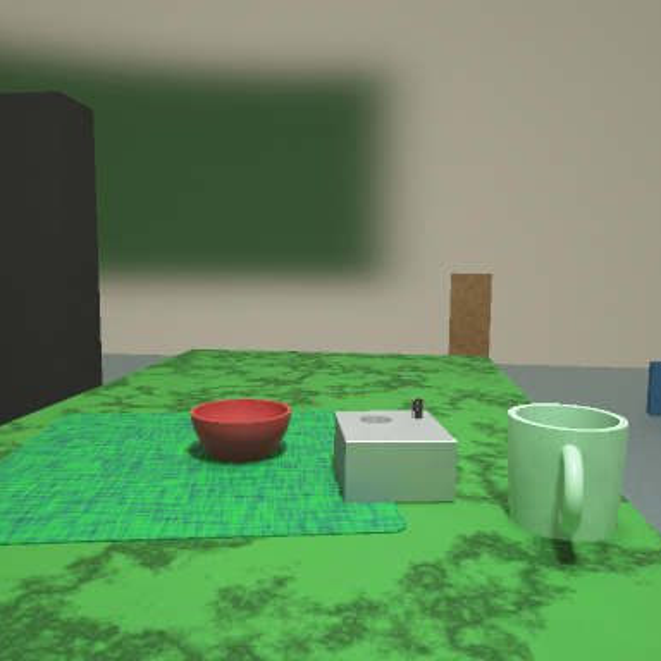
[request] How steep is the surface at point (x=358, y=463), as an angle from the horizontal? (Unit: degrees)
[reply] 90 deg
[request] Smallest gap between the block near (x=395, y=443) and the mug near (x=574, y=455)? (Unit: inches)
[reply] 1.3 inches
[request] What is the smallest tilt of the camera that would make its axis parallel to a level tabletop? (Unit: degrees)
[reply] 6 deg
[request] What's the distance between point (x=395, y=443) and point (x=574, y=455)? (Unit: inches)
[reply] 4.7 inches
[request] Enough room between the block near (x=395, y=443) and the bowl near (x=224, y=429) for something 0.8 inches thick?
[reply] Yes
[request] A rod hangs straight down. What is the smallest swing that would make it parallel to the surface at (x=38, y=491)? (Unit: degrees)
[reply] 90 deg
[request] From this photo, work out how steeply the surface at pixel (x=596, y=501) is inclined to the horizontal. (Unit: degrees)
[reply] 86 deg
